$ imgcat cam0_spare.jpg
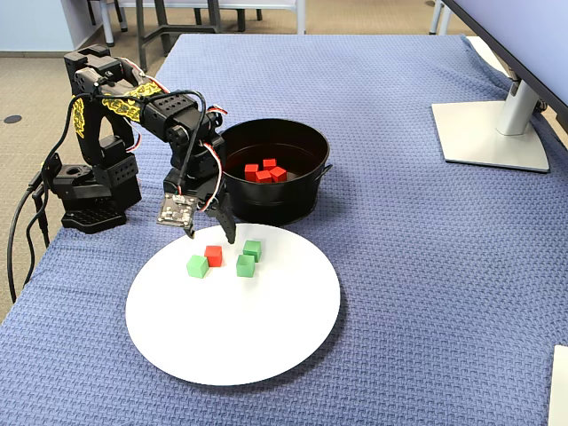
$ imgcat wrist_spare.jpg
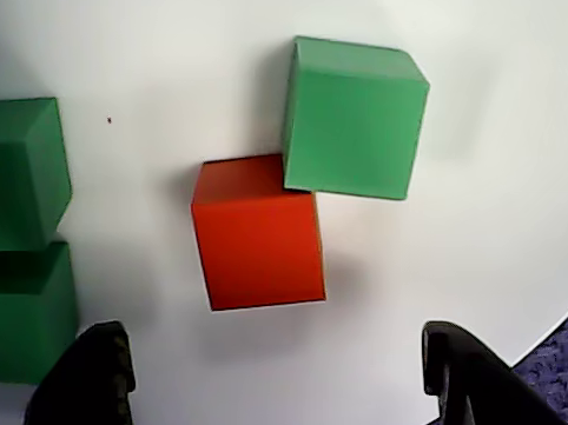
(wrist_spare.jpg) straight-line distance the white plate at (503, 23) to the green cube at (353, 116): 4.0 centimeters.
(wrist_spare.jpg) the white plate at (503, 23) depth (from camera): 11.5 centimeters.
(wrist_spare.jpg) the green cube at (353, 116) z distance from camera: 10.2 centimeters.
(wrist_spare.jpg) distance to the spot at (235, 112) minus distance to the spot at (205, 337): -2.2 centimeters.
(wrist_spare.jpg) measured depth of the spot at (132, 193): 13.1 centimeters.
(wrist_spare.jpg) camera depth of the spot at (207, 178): 11.9 centimeters.
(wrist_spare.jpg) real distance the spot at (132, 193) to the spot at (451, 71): 6.9 centimeters.
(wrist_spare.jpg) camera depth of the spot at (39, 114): 11.1 centimeters.
